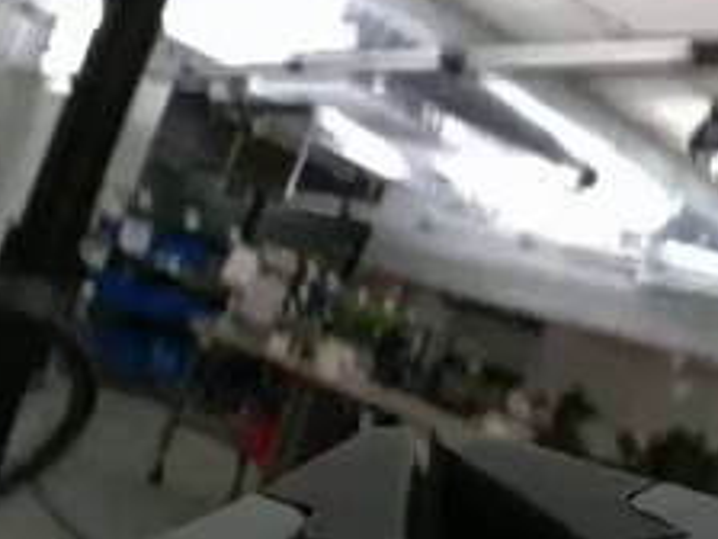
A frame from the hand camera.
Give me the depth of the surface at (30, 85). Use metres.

4.958 metres, roughly.

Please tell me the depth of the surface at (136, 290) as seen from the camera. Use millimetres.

It's about 5410 millimetres away.

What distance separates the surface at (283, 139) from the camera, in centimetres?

560.4 centimetres.

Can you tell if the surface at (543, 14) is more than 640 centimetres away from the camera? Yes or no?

no

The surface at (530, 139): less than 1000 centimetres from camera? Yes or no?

yes

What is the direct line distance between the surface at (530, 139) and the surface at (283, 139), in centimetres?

Approximately 130.8 centimetres.

